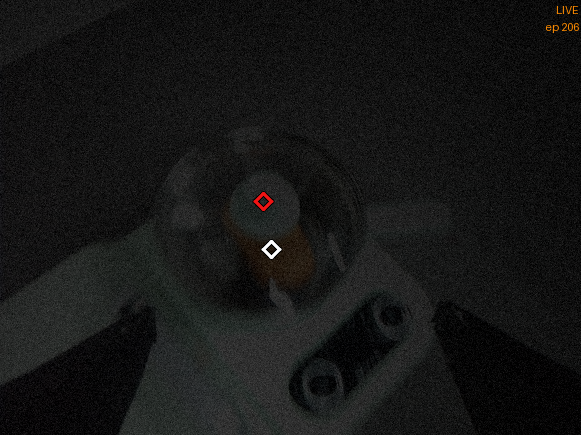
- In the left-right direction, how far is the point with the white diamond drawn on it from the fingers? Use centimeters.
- Left by 2.0cm.
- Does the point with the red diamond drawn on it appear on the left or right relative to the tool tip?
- Left.
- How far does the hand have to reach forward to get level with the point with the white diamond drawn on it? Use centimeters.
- 17.2cm.
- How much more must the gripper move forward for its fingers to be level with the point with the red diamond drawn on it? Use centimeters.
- 15.2cm.
